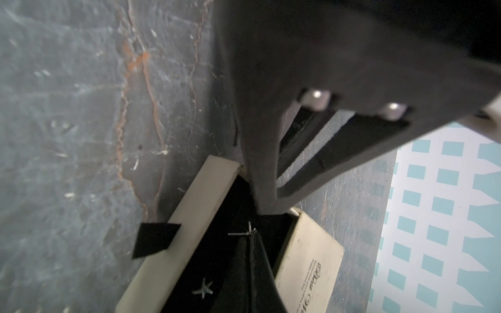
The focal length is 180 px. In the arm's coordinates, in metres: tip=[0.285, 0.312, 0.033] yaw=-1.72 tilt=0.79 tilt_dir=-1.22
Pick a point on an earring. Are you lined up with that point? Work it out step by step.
Earring: at (239, 234)
Spot straight below the gripper: (224, 233)
Error right in the image ≈ -0.004 m
Error up in the image ≈ 0.011 m
Image right, in the arm's axes = (cos(yaw), sin(yaw)) = (cos(-1.72), sin(-1.72)) = (-0.149, -0.989)
Image up, in the arm's axes = (-sin(yaw), cos(yaw)) = (0.989, -0.149)
Move = error right * image right + error up * image up = -0.004 * (-0.149, -0.989) + 0.011 * (0.989, -0.149) = (0.011, 0.002) m
New position = tip + move = (0.285, 0.312) + (0.011, 0.002) = (0.296, 0.314) m
Length of the move = sqrt(0.011^2 + 0.002^2) = 0.011 m
Lined up (within 0.02 m)? 0.011 < 0.02, so yes
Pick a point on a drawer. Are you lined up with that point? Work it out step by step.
Drawer: at (195, 214)
Spot straight below the gripper: (224, 233)
Error right in the image ≈ -0.026 m
Error up in the image ≈ 0.026 m
Image right, in the arm's axes = (cos(yaw), sin(yaw)) = (cos(-1.72), sin(-1.72)) = (-0.149, -0.989)
Image up, in the arm's axes = (-sin(yaw), cos(yaw)) = (0.989, -0.149)
Move = error right * image right + error up * image up = -0.026 * (-0.149, -0.989) + 0.026 * (0.989, -0.149) = (0.030, 0.022) m
New position = tip + move = (0.285, 0.312) + (0.030, 0.022) = (0.315, 0.334) m
Length of the move = sqrt(0.030^2 + 0.022^2) = 0.037 m
Lined up (within 0.02 m)? 0.037 >= 0.02, so no
